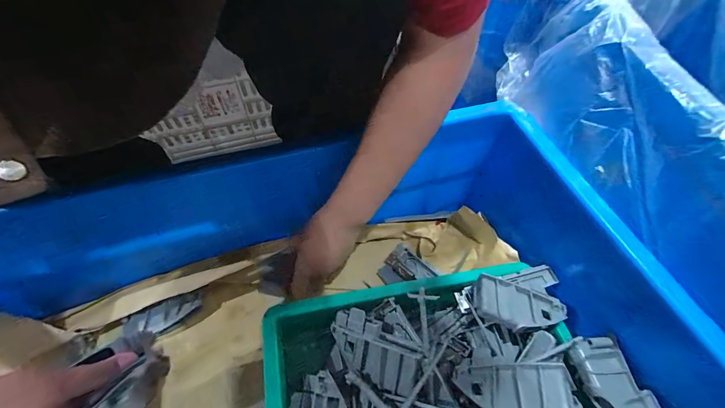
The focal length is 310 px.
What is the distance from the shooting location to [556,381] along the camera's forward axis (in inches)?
10.32

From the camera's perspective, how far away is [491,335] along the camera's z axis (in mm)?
347

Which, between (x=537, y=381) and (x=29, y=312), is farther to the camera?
(x=29, y=312)

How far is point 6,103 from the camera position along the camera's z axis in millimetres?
190

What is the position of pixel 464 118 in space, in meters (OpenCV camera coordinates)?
(0.162, -0.136, 0.498)

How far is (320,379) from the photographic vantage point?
1.023 ft

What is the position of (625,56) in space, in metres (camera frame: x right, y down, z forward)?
(0.265, -0.149, 0.317)

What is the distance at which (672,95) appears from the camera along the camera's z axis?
27.8 cm

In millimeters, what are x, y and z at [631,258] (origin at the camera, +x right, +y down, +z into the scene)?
(252, 51, 295)

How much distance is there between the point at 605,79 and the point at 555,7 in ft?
0.565

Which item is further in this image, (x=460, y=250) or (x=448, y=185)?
(x=448, y=185)

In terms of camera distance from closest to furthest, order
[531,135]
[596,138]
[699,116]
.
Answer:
1. [699,116]
2. [596,138]
3. [531,135]

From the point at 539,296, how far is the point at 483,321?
7.5cm

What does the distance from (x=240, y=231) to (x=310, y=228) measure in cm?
14.9

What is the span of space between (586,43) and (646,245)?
8.93 inches

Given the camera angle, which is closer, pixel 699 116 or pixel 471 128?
pixel 699 116

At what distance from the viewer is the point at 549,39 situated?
1.416 feet

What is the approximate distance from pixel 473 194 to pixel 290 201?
29.8 centimetres

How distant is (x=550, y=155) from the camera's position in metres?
0.364

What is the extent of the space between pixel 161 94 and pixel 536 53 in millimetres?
481

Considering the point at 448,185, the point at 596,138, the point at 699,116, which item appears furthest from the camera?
the point at 448,185

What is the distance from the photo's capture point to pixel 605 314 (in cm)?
34.0

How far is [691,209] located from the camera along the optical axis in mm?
272
